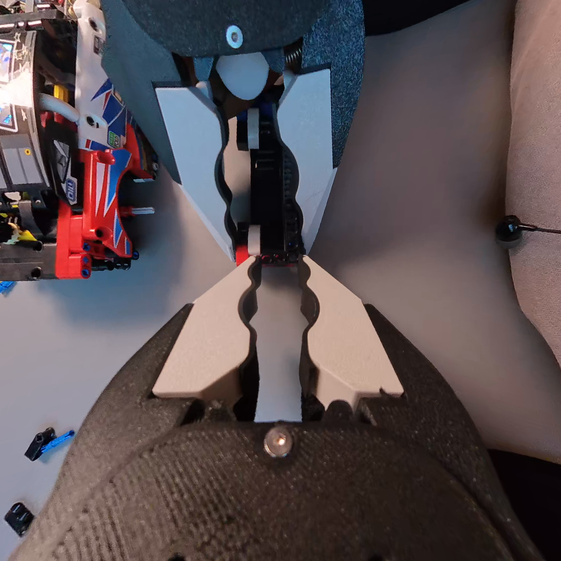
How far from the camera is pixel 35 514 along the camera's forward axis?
0.18 m

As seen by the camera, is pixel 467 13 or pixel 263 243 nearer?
pixel 263 243

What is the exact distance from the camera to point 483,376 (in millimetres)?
163

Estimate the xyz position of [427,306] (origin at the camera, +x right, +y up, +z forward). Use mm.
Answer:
(106, -18, 169)

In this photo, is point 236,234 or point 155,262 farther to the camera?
point 155,262

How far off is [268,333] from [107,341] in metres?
0.13

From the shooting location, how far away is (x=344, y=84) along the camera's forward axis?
101 mm

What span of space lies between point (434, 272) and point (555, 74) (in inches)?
4.64

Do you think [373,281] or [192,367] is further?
[373,281]

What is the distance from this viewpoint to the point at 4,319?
0.19 meters

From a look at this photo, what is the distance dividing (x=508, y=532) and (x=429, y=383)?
2.9 cm

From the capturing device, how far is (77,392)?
184 millimetres

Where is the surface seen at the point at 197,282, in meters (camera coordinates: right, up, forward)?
(-0.065, -0.001, 0.183)

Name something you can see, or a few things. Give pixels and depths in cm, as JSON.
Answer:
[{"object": "pale worktop", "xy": [91, 349], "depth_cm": 18.6}]

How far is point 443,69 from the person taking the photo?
178mm

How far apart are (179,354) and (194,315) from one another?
19 mm

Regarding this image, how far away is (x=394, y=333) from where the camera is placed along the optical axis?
82 mm

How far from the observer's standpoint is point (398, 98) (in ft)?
0.59
